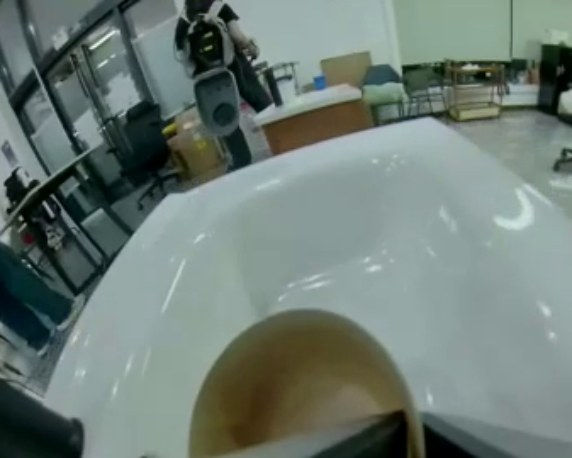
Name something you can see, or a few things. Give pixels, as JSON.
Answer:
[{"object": "bowl", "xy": [291, 387]}]

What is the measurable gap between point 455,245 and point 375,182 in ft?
0.424

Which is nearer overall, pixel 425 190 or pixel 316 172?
pixel 425 190

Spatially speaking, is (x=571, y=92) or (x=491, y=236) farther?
(x=571, y=92)

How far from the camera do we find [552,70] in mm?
2250

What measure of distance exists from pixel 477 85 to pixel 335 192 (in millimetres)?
3920

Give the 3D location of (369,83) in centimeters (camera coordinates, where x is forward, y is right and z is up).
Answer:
(289.5, 83.3, 175.8)

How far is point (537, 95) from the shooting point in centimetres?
263.2

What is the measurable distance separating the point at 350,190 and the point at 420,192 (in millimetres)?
83

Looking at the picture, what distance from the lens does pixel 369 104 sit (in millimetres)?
2903

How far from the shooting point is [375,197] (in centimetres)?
27.9

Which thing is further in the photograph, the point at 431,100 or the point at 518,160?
the point at 431,100

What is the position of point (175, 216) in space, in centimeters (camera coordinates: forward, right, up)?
(43.4, -17.2, 2.3)

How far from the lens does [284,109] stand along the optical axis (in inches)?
42.99

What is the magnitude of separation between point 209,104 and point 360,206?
203.4cm

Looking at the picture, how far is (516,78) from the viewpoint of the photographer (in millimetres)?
2724

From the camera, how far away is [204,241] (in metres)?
0.345

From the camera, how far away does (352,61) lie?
9.945 feet
